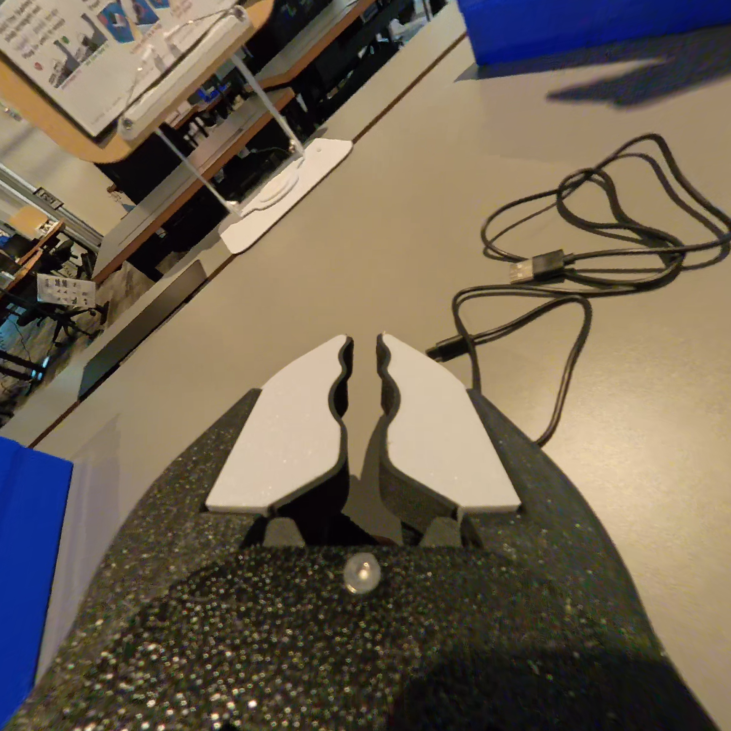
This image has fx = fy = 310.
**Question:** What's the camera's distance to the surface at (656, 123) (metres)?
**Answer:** 0.194

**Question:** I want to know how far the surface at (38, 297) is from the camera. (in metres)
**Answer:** 3.098

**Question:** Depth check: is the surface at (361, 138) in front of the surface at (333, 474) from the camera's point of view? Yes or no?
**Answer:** No

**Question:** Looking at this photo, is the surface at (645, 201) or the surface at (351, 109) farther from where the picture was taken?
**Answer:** surface at (351, 109)

